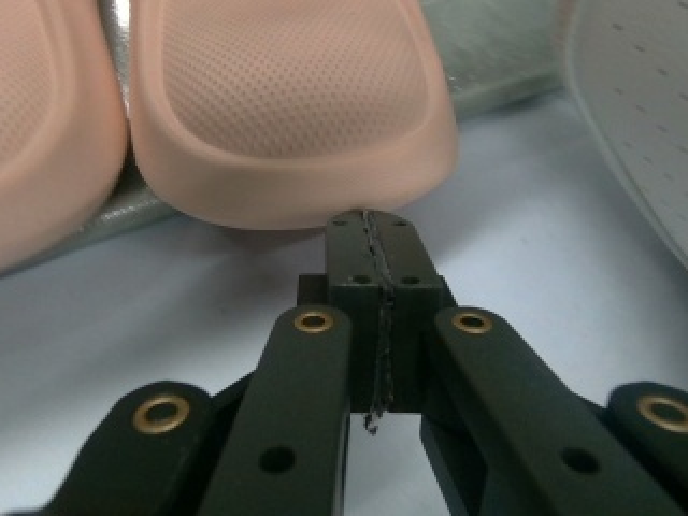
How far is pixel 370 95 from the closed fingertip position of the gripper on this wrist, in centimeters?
4.8

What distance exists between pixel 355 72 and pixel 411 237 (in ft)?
0.16

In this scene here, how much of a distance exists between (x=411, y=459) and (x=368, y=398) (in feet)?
0.12

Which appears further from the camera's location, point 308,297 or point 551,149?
point 551,149

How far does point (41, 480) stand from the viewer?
3.91 inches

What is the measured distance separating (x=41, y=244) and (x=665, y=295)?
169 mm

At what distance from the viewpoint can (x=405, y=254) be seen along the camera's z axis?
3.56 inches

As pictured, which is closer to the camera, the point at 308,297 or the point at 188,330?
the point at 308,297

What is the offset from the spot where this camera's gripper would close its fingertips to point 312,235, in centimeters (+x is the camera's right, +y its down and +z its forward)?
(-1.7, -1.4, 2.5)

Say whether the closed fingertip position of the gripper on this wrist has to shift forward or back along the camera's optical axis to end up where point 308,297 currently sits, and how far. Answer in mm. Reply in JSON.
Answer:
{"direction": "back", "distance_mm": 24}

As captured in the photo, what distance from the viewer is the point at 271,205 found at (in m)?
0.12

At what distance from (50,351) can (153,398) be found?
7.1 centimetres

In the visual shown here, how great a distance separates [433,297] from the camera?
0.08 metres

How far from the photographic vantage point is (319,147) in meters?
0.11

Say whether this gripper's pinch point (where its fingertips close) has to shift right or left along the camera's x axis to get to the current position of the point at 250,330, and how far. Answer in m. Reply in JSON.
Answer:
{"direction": "left", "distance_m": 0.032}

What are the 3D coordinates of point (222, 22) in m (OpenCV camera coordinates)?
(-0.032, -0.062, 0.121)

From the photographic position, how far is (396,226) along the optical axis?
102mm

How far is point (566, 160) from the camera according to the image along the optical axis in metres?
0.17

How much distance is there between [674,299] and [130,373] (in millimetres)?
154

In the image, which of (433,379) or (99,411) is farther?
(99,411)

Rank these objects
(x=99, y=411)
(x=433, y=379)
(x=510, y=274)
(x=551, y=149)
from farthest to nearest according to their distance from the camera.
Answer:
(x=551, y=149) → (x=510, y=274) → (x=99, y=411) → (x=433, y=379)

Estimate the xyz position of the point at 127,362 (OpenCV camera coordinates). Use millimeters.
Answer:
(-54, 26, 114)

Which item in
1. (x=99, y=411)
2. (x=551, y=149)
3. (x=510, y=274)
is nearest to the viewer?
(x=99, y=411)

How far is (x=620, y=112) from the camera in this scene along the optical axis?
0.384 feet

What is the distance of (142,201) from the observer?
131mm

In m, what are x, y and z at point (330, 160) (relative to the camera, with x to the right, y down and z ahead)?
(-0.003, -0.024, 0.114)
